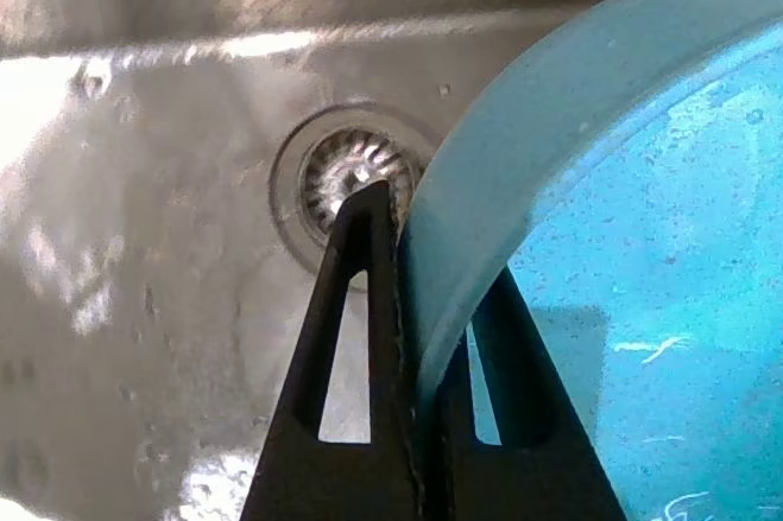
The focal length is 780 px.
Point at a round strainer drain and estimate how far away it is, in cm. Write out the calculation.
Pixel: (357, 147)
Edges: (273, 215), (423, 133)
Span in pixels = sqrt((423 - 273)**2 + (215 - 133)**2) = 171 px
Physical span ~ 10.5 cm
Depth = focal length * physical span / span in pixels = 780 * 10.5 / 171 = 47.9 cm
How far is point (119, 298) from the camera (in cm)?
40.8
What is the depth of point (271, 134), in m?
0.449
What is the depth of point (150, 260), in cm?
41.7
